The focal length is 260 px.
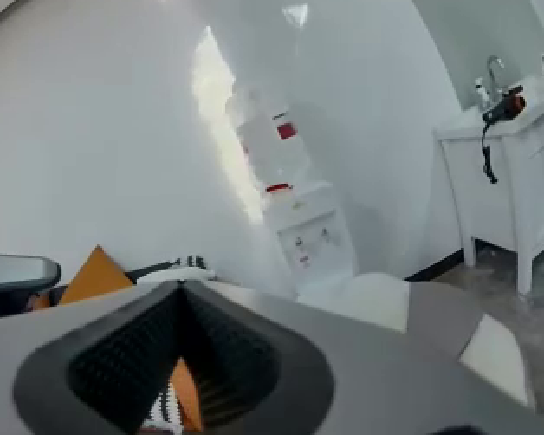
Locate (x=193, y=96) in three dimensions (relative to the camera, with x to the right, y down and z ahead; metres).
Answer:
(-0.372, -0.597, 1.170)

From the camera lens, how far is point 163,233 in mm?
1322

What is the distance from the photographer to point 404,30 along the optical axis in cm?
120.6

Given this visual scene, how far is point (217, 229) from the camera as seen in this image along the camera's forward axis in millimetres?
1341

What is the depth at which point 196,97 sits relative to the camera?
1.175 meters

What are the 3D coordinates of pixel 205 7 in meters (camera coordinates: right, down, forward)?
(-0.286, -1.083, 1.064)

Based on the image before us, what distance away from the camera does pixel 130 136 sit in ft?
3.876

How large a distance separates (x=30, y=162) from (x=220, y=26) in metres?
1.428

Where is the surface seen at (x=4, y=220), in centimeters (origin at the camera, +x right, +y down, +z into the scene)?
(-175.2, 14.4, 121.3)

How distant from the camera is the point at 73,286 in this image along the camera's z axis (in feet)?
3.813

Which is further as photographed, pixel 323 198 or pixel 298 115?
pixel 298 115

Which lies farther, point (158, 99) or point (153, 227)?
point (153, 227)

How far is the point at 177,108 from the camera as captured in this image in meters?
1.176

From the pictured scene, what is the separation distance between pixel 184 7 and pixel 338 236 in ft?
4.421

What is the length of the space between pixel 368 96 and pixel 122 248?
153.2 centimetres

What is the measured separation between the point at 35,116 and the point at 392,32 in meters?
2.151

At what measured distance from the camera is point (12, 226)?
1229 millimetres

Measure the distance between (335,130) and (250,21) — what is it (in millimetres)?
704

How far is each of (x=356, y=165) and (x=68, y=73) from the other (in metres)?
1.688

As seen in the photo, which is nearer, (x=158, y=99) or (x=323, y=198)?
(x=323, y=198)

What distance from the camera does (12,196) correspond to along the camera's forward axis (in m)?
1.182
